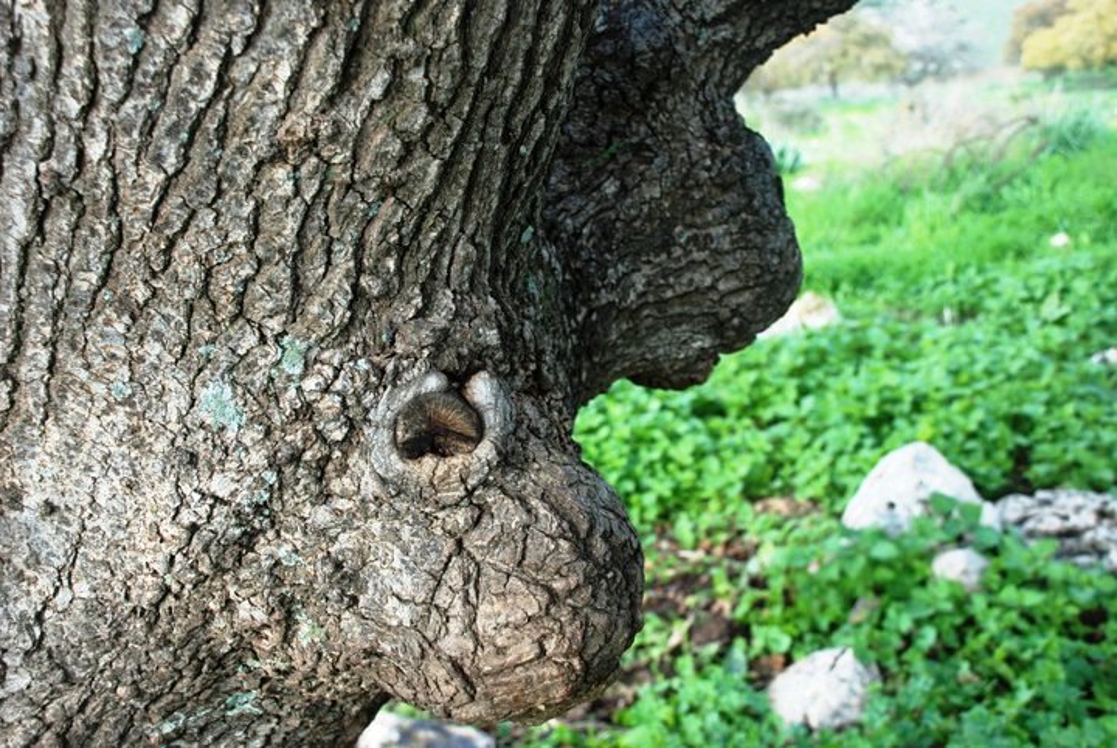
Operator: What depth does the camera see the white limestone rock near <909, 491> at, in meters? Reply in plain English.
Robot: The range from the camera to the white limestone rock near <909, 491> is 3.813 m.
